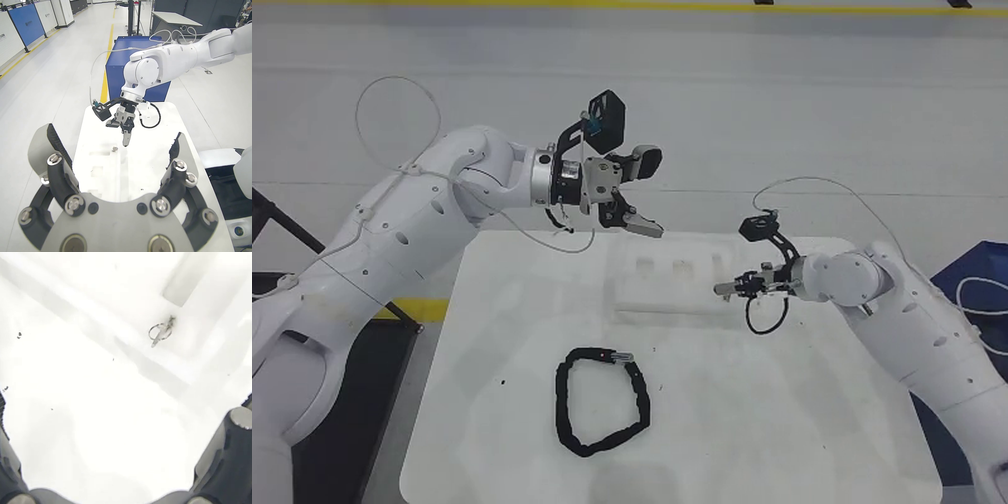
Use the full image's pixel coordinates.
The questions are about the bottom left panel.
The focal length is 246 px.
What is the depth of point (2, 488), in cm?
6.6
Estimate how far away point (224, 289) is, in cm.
20.5
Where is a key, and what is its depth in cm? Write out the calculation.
Pixel: (161, 330)
Edges: (150, 338), (175, 322)
Size in the image = √((175 - 150)² + (338 - 322)²) = 30 px
Real size ≈ 2.8 cm
Depth = focal length · real size / size in the image = 246 · 2.8 / 30 = 23.0 cm
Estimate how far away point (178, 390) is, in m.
0.261
